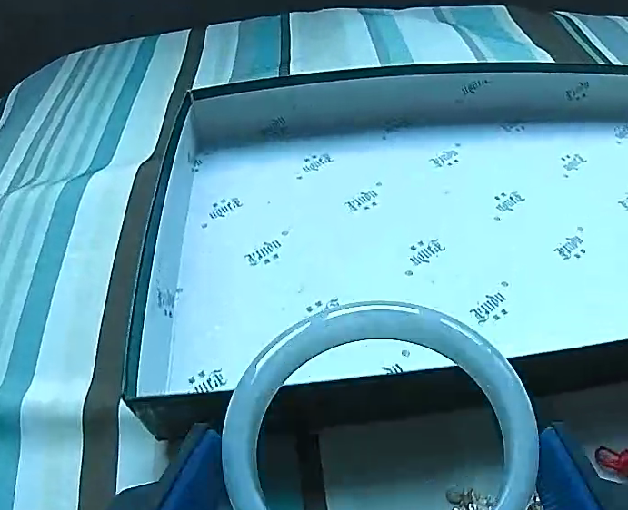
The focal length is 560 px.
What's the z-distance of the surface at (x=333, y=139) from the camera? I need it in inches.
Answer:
13.1
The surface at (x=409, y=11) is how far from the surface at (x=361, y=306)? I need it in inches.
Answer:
18.3
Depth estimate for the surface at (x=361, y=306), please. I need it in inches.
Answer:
5.0
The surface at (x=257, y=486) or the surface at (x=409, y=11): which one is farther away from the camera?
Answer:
surface at (x=409, y=11)
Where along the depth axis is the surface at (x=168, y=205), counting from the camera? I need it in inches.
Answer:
10.6
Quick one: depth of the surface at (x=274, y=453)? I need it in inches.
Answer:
7.9
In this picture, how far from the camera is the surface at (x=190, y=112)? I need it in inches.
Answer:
12.8
